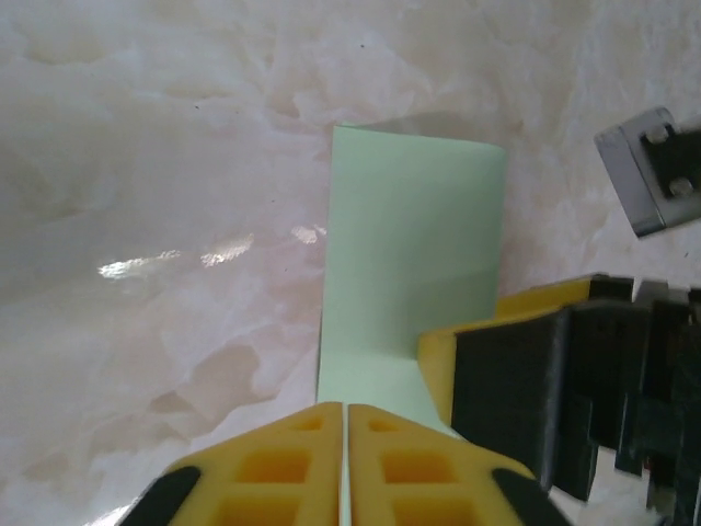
**Tell me how far it is between the spot at pixel x=670, y=396 and the spot at pixel x=531, y=254. (in inches)**
6.3 in

**camera to the spot at pixel x=670, y=396 distance pls
(in inches)**
4.4 in

**Check whether the distance from the camera to the spot at pixel x=531, y=254 is below 26 in. Answer yes or no.**
yes

**what is distance of the spot at pixel x=172, y=87 to the camera
(in inches)**
5.6 in

